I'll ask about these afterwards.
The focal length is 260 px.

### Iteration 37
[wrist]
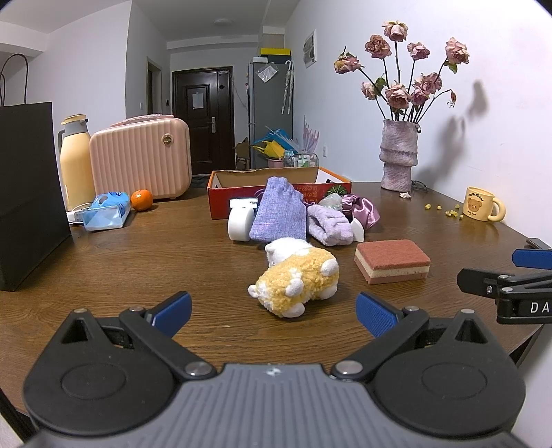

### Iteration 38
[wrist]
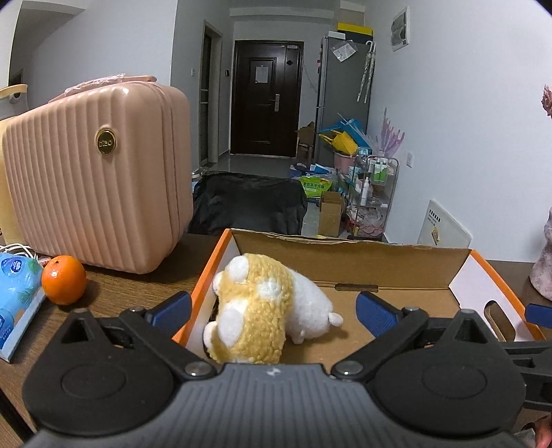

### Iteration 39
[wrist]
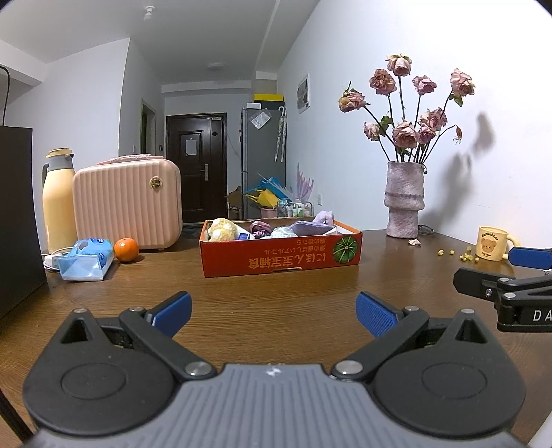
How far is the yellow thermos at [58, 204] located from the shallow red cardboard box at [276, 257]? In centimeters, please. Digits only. 62.7
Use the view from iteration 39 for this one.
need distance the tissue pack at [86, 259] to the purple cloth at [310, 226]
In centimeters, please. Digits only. 47.0
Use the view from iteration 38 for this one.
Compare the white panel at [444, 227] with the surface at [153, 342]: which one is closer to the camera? surface at [153, 342]
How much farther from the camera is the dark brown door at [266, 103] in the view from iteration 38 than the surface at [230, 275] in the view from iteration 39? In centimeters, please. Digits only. 361.0
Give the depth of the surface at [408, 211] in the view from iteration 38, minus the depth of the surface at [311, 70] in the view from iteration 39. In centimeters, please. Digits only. -54.9
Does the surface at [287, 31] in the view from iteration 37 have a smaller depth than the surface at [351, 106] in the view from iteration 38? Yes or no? no
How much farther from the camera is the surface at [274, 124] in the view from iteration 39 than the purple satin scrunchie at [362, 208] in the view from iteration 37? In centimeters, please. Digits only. 261.8
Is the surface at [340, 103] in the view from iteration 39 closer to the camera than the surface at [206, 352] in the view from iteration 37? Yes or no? no
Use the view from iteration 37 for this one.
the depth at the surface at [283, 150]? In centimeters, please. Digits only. 273.4
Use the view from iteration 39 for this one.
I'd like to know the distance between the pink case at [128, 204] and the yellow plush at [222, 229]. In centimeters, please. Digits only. 26.7
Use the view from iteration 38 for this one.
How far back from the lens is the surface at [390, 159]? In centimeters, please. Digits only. 166.6
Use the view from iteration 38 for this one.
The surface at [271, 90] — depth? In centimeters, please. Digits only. 398.0
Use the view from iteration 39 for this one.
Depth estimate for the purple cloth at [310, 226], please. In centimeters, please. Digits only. 54.2
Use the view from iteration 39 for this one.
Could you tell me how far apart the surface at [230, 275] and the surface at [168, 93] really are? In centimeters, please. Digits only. 487.0
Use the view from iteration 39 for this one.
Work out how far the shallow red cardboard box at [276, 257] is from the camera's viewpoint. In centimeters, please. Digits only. 48.9
